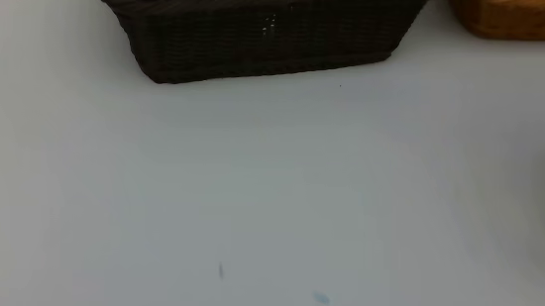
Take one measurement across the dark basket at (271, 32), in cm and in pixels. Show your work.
True size ~ 25.2 cm
Edge pixels: (117, 18), (415, 18)
Size in the image = 415 - 117 = 298 px
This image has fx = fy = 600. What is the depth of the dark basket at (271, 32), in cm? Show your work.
Distance from the camera = focal length * true size / size in the image = 600 * 25.2 / 298 = 50.7 cm
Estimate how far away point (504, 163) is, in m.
0.50
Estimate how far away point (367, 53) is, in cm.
55.0
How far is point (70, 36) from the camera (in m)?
0.56
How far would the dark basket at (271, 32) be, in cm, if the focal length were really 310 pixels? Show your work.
Distance from the camera = focal length * true size / size in the image = 310 * 25.2 / 298 = 26.2 cm
